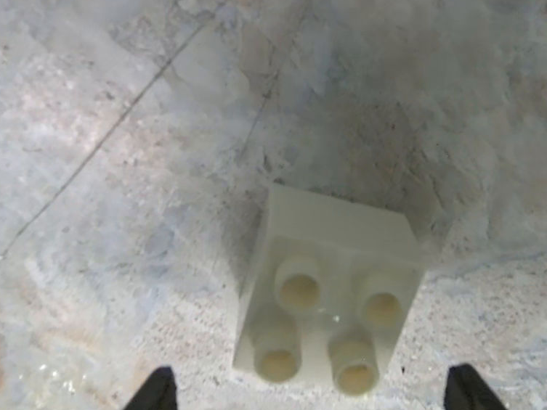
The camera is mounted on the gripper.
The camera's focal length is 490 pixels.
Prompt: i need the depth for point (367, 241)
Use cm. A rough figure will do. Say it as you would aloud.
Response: ten centimetres

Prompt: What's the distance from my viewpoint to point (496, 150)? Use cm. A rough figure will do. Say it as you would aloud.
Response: eleven centimetres

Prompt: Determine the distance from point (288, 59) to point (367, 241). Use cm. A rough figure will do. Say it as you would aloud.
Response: four centimetres

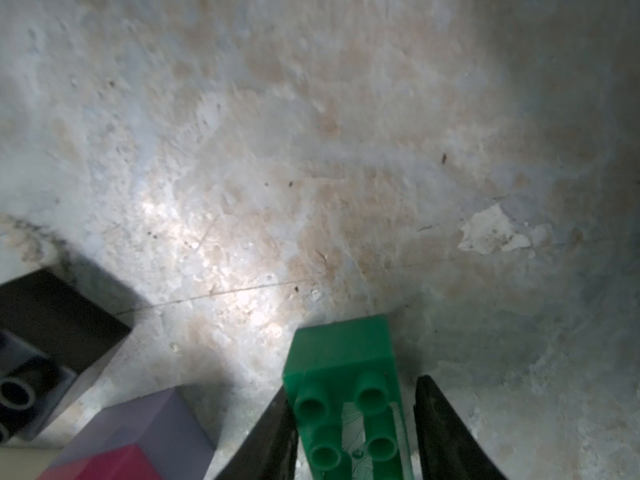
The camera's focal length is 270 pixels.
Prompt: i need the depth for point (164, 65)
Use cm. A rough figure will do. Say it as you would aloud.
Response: seven centimetres

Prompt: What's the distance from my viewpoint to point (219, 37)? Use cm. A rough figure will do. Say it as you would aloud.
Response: seven centimetres

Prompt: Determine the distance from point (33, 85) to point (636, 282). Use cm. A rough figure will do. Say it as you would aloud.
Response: nineteen centimetres

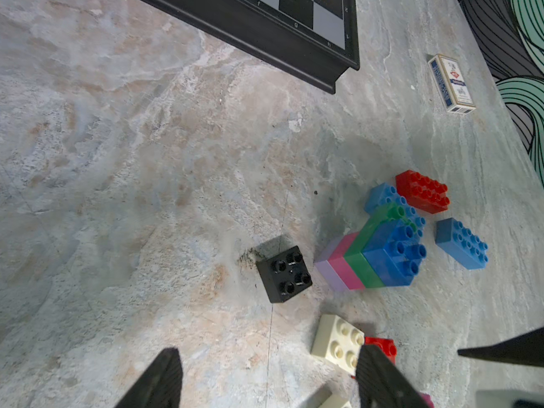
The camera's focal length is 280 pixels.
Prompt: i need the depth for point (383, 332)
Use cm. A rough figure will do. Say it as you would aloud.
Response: twenty-six centimetres

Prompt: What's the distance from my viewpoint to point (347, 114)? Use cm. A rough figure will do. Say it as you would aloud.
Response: thirty-three centimetres

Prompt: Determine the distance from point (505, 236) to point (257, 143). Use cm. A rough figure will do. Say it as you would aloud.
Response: forty-one centimetres

